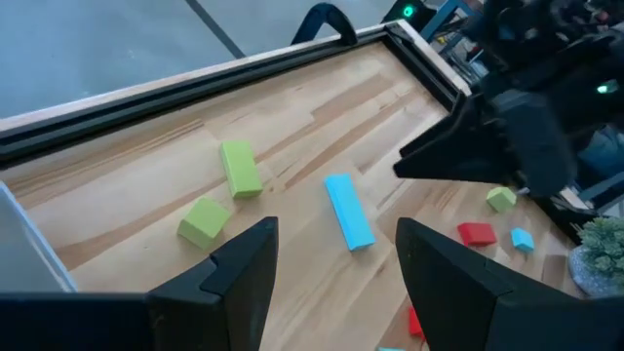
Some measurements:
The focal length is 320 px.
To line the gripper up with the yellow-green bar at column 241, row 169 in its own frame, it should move 85 mm to the left and 46 mm down.
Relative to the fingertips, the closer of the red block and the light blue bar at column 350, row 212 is the light blue bar.
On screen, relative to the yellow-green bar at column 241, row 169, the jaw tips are lower.
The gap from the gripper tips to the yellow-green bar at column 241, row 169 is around 231 mm.
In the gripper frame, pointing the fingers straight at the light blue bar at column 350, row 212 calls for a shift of 31 mm to the right and 104 mm down.
